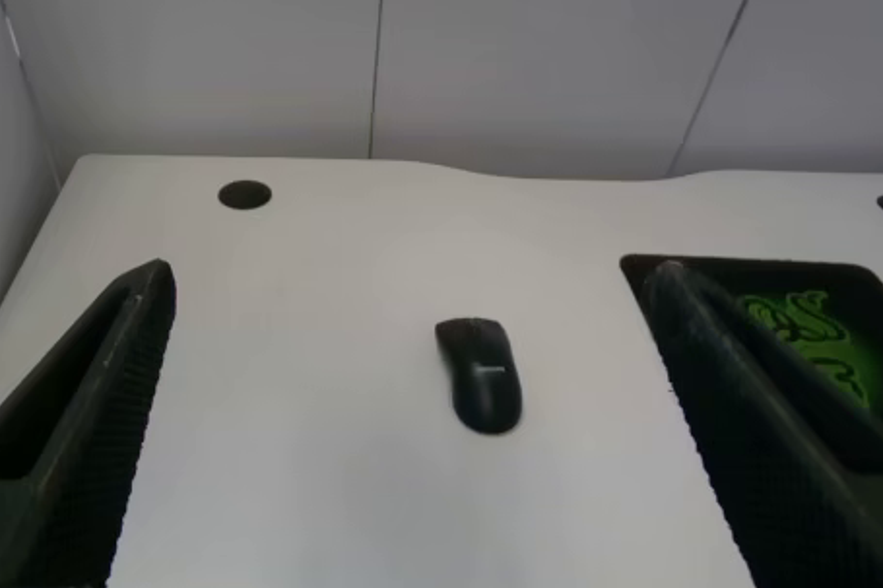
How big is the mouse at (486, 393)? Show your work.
Real span ~ 10.0 cm
Endpoints: (468, 319), (496, 434)
Span in the image = sqrt((496 - 468)**2 + (434 - 319)**2) = 118 px
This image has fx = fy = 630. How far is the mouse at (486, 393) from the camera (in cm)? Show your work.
Distance = focal length * real span / span in the image = 630 * 10.0 / 118 = 53.4 cm
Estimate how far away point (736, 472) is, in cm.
9.1
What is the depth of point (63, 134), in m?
0.76
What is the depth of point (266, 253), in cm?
62.8
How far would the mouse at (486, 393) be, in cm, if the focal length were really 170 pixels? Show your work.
Distance = focal length * real span / span in the image = 170 * 10.0 / 118 = 14.4 cm
